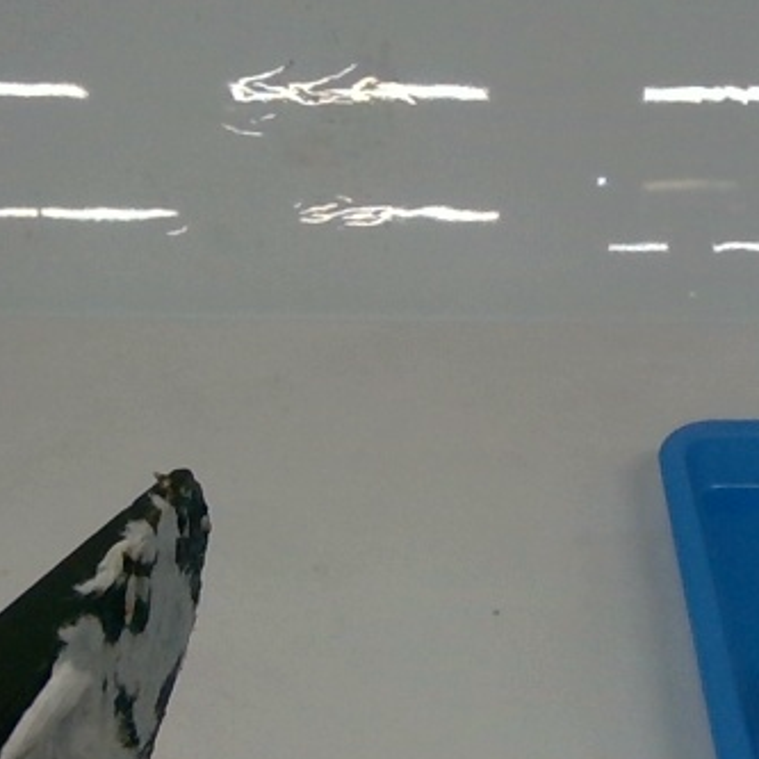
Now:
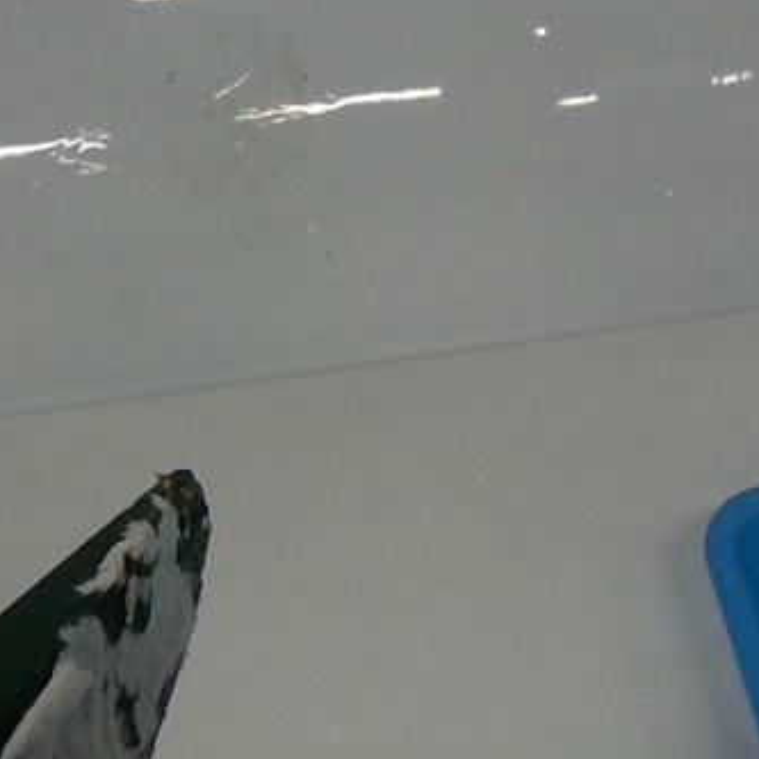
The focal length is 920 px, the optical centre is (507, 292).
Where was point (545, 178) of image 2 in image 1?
[576, 190]
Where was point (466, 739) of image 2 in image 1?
[443, 568]
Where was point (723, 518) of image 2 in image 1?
[676, 437]
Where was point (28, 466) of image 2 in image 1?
[112, 354]
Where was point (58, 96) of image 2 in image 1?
[198, 67]
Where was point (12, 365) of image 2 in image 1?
[112, 280]
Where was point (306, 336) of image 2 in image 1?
[357, 293]
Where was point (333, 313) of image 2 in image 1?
[383, 277]
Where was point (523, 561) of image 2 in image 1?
[510, 464]
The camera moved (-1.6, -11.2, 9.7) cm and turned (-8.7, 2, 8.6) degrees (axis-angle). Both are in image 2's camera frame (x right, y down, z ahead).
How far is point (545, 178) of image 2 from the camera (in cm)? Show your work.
Same point in image 1: (576, 190)
Lens distortion: small
Without the rotation = (576, 190) rotated by (8.7, -2, -8.6) degrees = (518, 39)
Parallax in y = 39 - 178 = -139 px
Pixels from centre = 39 - 292 = -253 px
Depth = (focal length · move down - pixels from centre · move ahead) / parallax = (920 · (-11.2) - (-253) · 9.7) / (-139) = (-10304 - (-2454.1)) / (-139) = -7849.9 / (-139) = 56.5 cm
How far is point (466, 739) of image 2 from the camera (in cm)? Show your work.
Same point in image 1: (443, 568)
Lens distortion: small
Without the rotation = (443, 568) rotated by (8.7, -2, -8.6) degrees = (444, 431)
Parallax in y = 431 - 739 = -308 px
Pixels from centre = 431 - 292 = 139 px
Depth = (focal length · move down - pixels from centre · move ahead) / parallax = (920 · (-11.2) - 139 · 9.7) / (-308) = (-10304 - 1348.3) / (-308) = -11652.3 / (-308) = 37.8 cm
